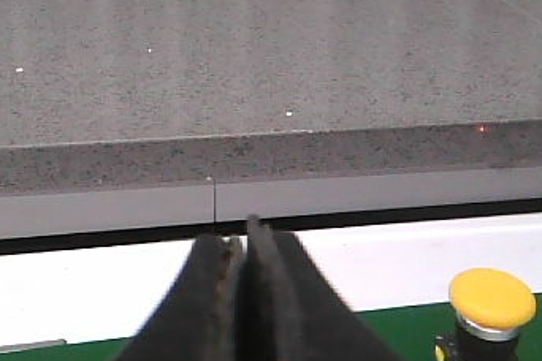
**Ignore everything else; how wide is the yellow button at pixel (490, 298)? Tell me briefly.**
The physical width of the yellow button at pixel (490, 298) comes out to 3.6 cm.

